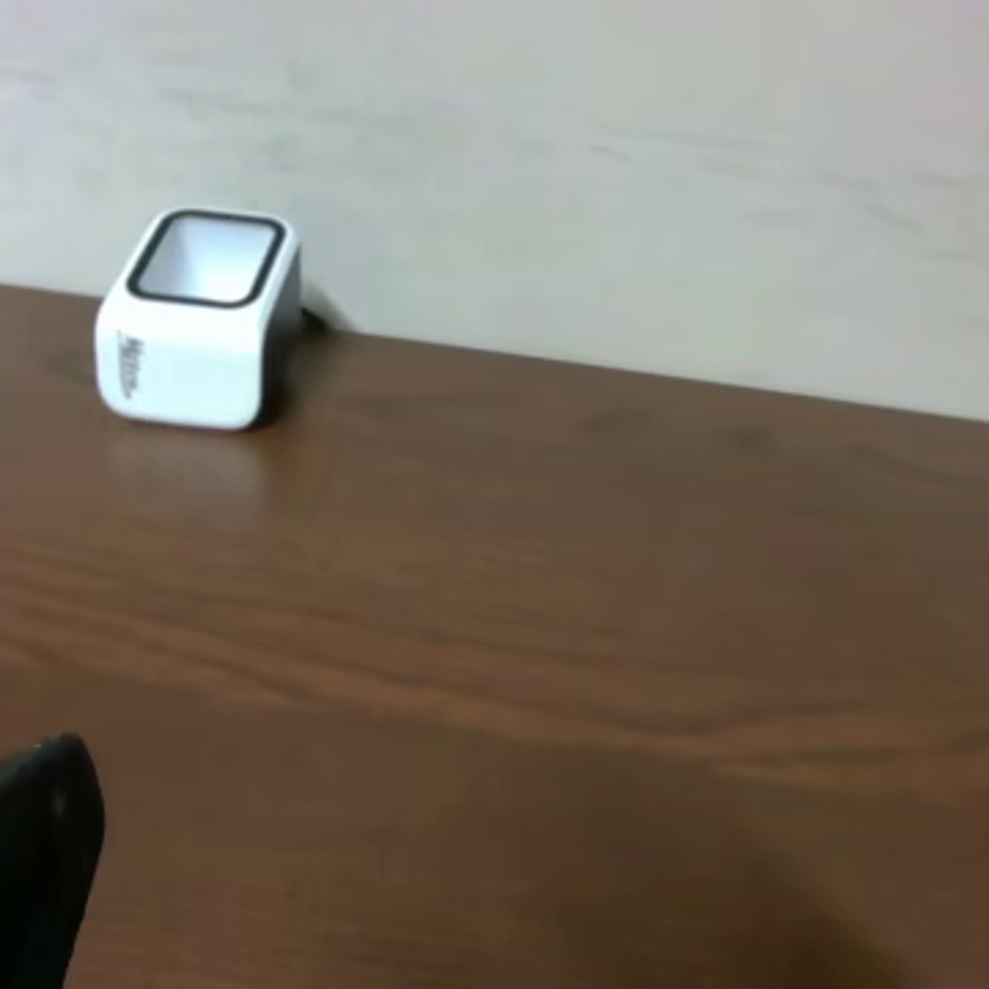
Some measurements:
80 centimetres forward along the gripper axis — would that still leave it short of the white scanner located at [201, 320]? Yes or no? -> No.
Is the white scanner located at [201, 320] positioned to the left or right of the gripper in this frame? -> left
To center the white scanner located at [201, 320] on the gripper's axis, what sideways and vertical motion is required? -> Left 17.4 centimetres and down 3.9 centimetres.
